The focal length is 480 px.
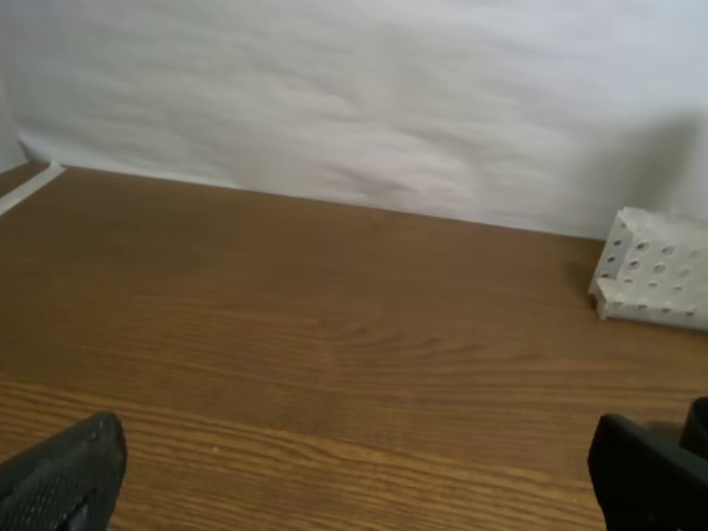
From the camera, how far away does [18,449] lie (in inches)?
11.24

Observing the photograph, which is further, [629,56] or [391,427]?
[629,56]

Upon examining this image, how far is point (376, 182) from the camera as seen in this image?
0.626 m

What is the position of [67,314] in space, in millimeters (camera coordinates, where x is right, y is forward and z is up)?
(-241, 400, -42)

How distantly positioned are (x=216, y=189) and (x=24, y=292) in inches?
11.25

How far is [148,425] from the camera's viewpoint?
0.308 m

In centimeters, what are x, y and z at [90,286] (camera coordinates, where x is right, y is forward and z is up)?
(-24.1, 43.7, -2.0)

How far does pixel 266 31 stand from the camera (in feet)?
1.818

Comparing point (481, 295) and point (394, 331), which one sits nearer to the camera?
point (394, 331)

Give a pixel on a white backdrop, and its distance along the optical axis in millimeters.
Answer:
(335, 89), 573 millimeters

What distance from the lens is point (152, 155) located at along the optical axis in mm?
660

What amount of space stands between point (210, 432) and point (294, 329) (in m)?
0.120

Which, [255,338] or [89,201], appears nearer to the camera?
[255,338]

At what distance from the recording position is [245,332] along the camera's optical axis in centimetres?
39.8

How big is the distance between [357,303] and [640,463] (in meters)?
0.375

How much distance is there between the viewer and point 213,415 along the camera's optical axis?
1.051ft

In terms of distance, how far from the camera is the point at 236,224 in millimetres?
569

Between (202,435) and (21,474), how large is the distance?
0.819 ft
